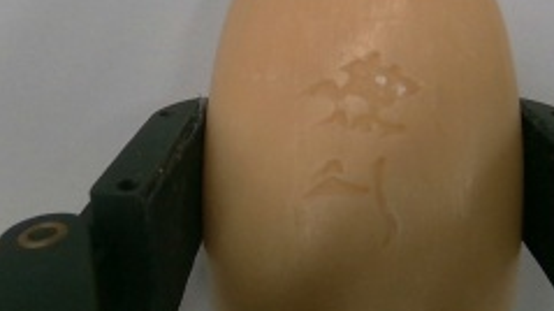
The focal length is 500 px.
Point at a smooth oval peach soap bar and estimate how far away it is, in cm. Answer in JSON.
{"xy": [362, 147], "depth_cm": 7.5}
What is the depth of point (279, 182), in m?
0.076
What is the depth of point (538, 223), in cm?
8.4
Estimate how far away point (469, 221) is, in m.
0.076
